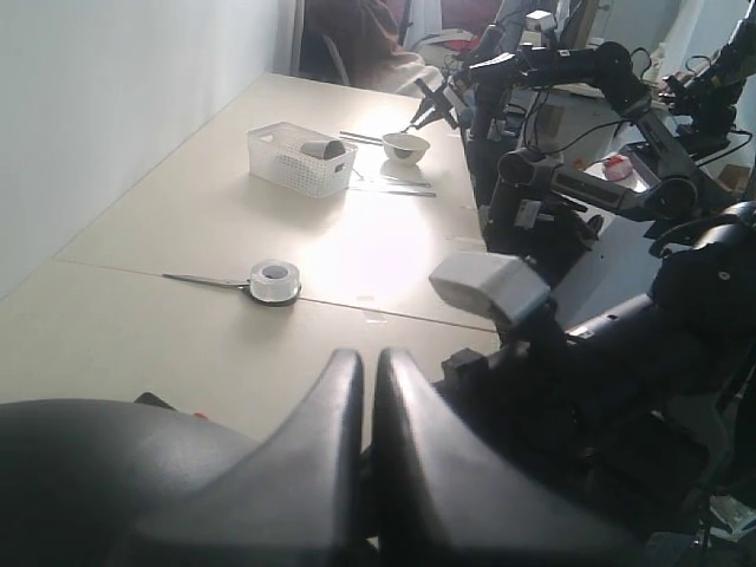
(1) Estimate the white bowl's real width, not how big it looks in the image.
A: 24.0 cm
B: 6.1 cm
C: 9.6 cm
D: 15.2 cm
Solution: C
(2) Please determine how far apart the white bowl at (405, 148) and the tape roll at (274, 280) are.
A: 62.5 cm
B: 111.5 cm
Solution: A
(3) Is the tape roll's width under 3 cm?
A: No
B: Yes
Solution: A
